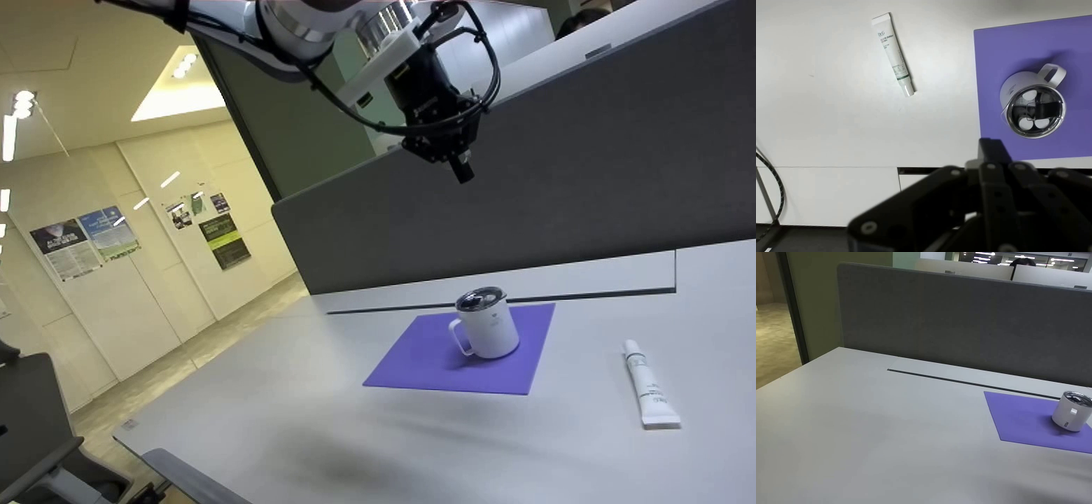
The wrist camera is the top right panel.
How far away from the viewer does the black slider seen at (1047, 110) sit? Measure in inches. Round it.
roughly 14 in
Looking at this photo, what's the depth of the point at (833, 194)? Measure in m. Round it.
roughly 0.63 m
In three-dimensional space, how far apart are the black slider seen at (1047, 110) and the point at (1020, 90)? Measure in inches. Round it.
roughly 2 in
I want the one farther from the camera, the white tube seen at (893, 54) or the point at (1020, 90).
the white tube seen at (893, 54)
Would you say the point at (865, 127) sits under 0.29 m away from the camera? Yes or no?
no
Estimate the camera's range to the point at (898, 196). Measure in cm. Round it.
roughly 10 cm
